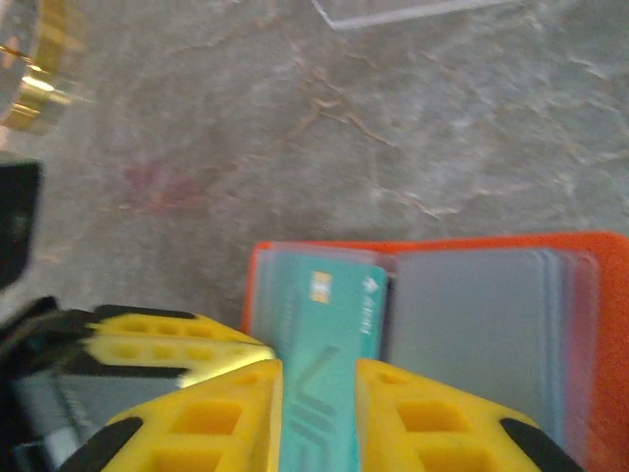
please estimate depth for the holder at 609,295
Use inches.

4.0 in

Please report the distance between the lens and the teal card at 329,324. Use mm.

139 mm

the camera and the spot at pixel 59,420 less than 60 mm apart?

nope

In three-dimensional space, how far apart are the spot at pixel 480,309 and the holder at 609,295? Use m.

0.033 m

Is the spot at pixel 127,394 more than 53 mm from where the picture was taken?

yep

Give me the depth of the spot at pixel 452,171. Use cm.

13.3 cm

